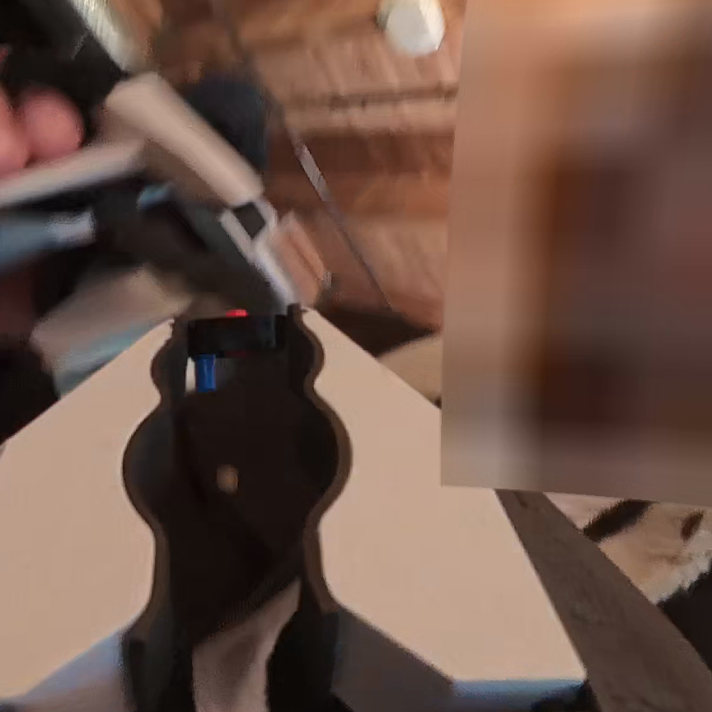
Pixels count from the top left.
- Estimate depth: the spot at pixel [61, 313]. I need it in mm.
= 192
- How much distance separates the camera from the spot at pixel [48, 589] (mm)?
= 68
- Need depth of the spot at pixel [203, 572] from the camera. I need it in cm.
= 36.9
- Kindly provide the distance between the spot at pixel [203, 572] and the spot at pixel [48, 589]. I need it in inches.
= 12.7
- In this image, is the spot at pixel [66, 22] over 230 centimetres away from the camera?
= yep
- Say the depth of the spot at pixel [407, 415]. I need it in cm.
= 10.4
